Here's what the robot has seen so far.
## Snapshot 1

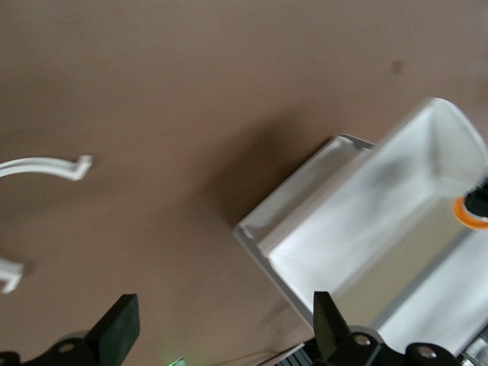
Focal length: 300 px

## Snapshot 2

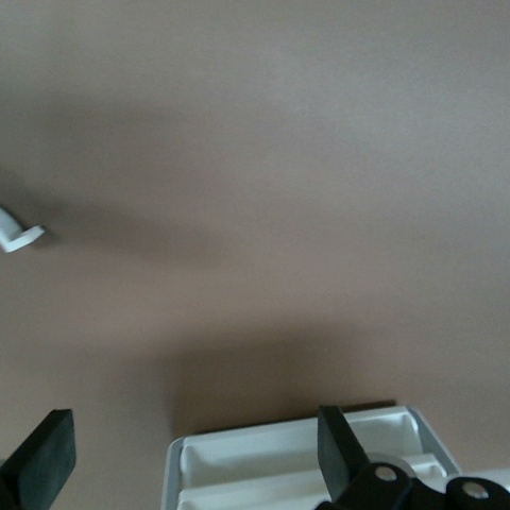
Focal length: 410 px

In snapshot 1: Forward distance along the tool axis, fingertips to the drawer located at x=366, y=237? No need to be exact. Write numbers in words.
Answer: two hundred seventy-seven millimetres
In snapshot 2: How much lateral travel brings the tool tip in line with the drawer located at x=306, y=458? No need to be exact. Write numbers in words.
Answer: right: ninety-nine millimetres
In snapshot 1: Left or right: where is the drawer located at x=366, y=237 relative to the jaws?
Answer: right
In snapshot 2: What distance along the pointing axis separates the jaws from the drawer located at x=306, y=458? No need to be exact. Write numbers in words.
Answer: two hundred sixty-six millimetres
